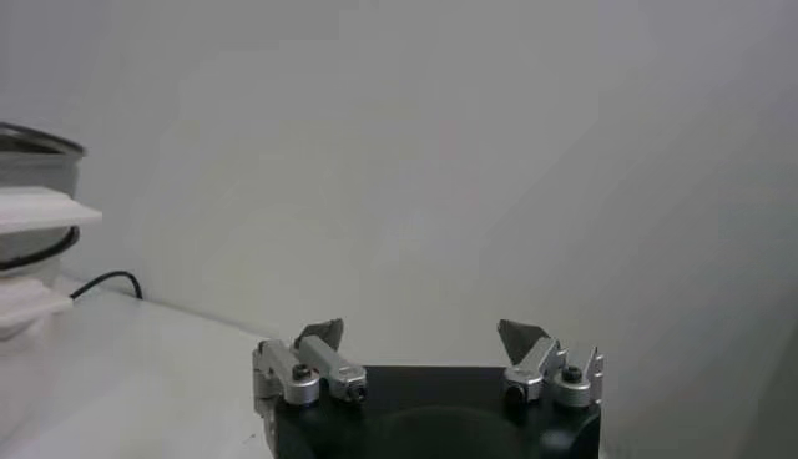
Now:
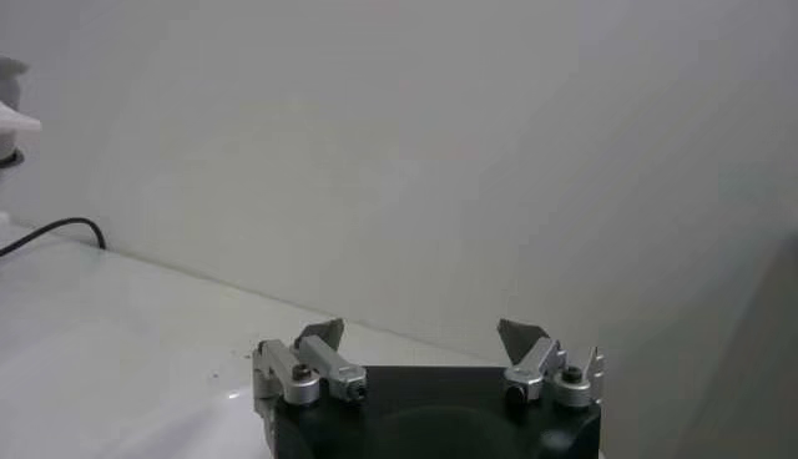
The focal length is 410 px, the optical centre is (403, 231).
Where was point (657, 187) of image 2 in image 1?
[682, 232]
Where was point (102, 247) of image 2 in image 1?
[139, 297]
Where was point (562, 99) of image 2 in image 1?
[583, 148]
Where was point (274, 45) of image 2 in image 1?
[303, 104]
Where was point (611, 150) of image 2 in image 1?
[633, 196]
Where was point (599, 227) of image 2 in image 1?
[624, 272]
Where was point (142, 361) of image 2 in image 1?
[184, 419]
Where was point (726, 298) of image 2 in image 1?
[760, 342]
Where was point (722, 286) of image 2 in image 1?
[755, 329]
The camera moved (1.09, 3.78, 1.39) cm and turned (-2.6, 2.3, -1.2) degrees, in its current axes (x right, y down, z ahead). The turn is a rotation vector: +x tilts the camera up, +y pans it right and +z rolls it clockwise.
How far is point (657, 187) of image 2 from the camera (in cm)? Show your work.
Match in image 1: (682, 232)
Lens distortion: small
With the camera's turn undone = (682, 232) rotated by (2.6, -2.3, 1.2) degrees = (659, 219)
Shift in y = 219 - 187 = 32 px
Pixels from centre = 219 - 231 = -12 px
Depth = (focal length × move down - pixels from centre × move ahead) / shift = (410 × 3.78 - (-12) × 1.39) / 32 = (1549.8 - (-16.68)) / 32 = 1566.48 / 32 = 49.0 cm
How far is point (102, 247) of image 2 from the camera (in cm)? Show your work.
Match in image 1: (139, 297)
Lens distortion: small
With the camera's turn undone = (139, 297) rotated by (2.6, -2.3, 1.2) degrees = (116, 274)
Shift in y = 274 - 247 = 27 px
Pixels from centre = 274 - 231 = 43 px
Depth = (focal length × move down - pixels from centre × move ahead) / shift = (410 × 3.78 - 43 × 1.39) / 27 = (1549.8 - 59.77) / 27 = 1490.03 / 27 = 55.2 cm
